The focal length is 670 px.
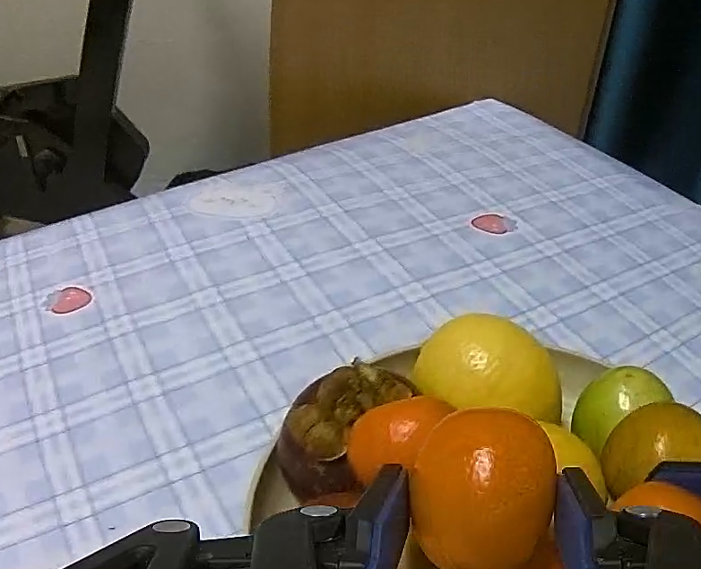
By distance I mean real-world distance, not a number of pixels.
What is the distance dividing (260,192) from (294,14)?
209 mm

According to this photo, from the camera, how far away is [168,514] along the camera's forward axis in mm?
253

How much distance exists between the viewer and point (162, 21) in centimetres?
114.8

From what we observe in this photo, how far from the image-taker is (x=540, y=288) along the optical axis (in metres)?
0.380

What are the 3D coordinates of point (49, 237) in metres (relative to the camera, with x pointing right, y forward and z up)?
(-0.202, 0.415, 0.033)

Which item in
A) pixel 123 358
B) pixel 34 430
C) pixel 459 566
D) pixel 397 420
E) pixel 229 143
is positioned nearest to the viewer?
pixel 459 566

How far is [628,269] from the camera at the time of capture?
1.311 ft

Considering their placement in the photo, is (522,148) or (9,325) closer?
(9,325)

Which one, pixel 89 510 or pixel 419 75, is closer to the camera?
pixel 89 510

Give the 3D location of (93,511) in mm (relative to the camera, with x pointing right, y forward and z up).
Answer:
(-110, 253, -90)

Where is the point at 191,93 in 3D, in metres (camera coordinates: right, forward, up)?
(-0.316, 1.239, 0.365)

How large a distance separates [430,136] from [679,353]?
0.290 meters

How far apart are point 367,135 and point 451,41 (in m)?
0.135

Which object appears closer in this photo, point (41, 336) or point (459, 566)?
point (459, 566)

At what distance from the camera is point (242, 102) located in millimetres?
1273

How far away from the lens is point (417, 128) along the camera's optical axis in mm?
567

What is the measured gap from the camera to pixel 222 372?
0.319m

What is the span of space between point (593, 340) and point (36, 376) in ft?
0.963

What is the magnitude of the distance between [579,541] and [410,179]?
1.289ft

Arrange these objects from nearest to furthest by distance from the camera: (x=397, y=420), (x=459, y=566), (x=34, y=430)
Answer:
(x=459, y=566), (x=397, y=420), (x=34, y=430)

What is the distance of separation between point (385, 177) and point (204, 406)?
0.241m

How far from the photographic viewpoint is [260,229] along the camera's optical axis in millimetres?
420

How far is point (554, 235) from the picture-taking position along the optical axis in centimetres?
42.8
